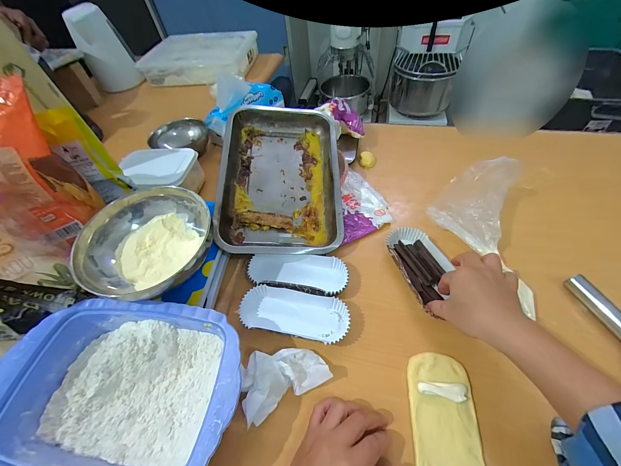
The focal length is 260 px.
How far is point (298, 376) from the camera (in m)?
0.296
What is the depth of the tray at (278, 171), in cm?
47.6
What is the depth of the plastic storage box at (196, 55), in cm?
96.6
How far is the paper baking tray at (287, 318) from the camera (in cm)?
37.1
